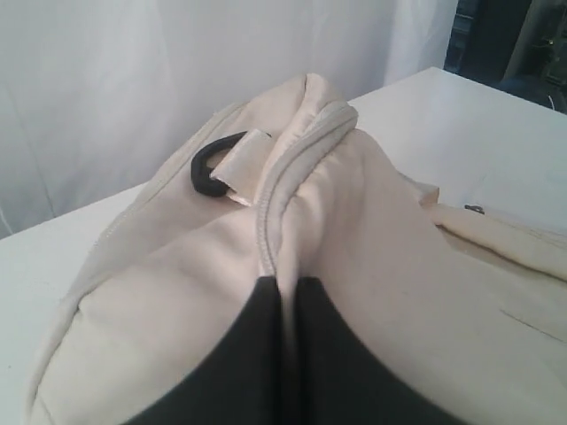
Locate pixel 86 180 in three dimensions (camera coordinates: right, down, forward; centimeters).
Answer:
(-24.9, -1.6, 55.8)

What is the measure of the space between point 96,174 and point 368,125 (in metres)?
0.39

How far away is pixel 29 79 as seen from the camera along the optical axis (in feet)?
1.52

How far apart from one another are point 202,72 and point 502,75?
202.9 cm

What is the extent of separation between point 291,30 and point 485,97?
0.35m

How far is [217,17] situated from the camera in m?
0.55

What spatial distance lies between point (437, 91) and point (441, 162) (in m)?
0.25

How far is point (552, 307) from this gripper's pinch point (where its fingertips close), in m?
0.30

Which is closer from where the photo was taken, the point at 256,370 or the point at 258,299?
the point at 256,370

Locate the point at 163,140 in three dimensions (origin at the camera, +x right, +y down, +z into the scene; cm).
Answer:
(-16.3, -7.2, 59.9)

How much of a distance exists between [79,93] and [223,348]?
497 millimetres

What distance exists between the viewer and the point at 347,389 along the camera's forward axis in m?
0.07

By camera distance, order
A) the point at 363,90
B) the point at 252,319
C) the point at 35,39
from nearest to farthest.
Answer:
the point at 252,319 < the point at 35,39 < the point at 363,90

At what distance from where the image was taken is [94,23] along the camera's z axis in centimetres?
47.4

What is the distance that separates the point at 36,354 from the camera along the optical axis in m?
0.33

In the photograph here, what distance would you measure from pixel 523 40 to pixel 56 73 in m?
2.20

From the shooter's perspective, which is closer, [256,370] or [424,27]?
[256,370]

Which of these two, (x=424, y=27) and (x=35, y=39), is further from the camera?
(x=424, y=27)

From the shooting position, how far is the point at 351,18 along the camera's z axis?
71.0cm

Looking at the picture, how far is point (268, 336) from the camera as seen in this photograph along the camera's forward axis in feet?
0.28

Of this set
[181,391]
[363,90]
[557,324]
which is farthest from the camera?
[363,90]

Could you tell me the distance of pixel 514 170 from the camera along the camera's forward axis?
54.5 cm

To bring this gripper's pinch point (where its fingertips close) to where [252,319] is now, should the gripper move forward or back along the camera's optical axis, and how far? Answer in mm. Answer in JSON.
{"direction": "back", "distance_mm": 27}

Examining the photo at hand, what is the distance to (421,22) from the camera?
826 mm

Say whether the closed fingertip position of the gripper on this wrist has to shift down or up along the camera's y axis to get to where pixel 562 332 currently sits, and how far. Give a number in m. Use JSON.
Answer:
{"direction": "down", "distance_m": 0.071}

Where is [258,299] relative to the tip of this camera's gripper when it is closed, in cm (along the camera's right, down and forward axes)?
(-0.7, -0.7, -1.9)

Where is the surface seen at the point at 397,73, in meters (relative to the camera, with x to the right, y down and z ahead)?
(0.227, -0.235, 0.867)
